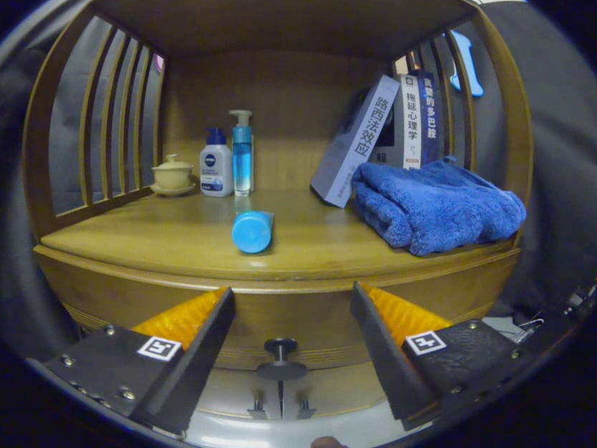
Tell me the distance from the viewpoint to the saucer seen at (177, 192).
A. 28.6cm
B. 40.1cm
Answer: B
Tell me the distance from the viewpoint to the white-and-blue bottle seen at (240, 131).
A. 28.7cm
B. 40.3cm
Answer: B
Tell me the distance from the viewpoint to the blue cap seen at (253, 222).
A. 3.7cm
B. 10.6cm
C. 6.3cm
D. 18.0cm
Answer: D
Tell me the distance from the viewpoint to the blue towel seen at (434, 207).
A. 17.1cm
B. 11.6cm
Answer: A
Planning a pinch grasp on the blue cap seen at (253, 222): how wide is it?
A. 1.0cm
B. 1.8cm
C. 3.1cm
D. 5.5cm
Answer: C
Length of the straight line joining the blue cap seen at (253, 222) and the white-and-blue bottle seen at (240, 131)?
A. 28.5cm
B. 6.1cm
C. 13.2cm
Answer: A
